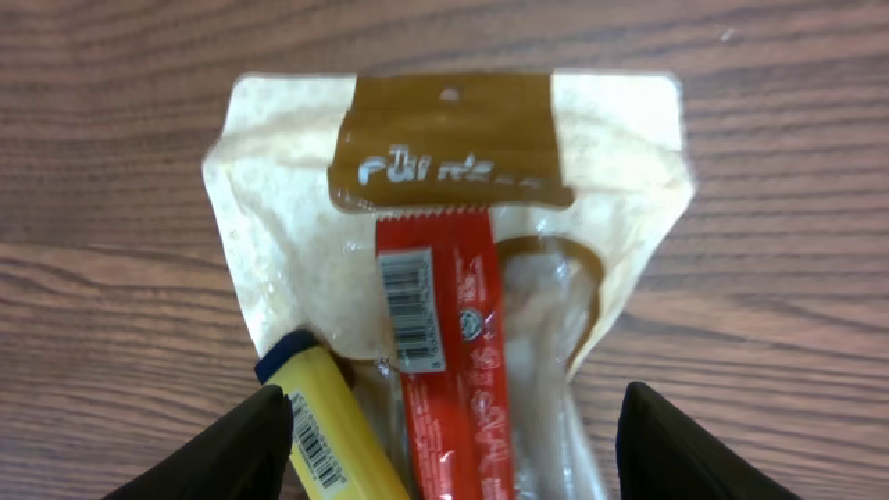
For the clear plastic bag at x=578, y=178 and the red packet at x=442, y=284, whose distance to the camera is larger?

the clear plastic bag

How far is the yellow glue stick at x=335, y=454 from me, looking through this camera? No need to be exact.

~119 millimeters

